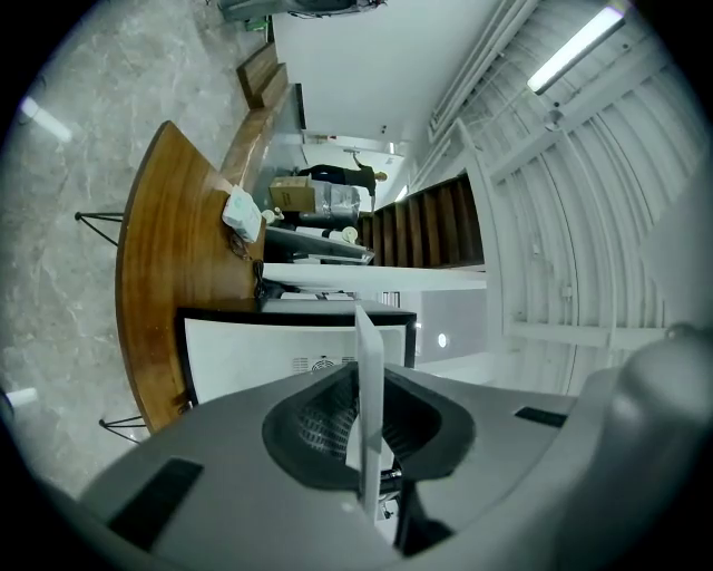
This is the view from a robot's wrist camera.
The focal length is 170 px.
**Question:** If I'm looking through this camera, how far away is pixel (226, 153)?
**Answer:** 107.7 cm

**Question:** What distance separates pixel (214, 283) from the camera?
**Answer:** 39.0 cm

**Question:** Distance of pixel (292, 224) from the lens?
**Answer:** 203.2 cm

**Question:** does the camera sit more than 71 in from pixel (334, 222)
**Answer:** yes

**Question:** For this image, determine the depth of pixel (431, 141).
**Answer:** 221.3 cm

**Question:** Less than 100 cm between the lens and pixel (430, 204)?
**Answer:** no

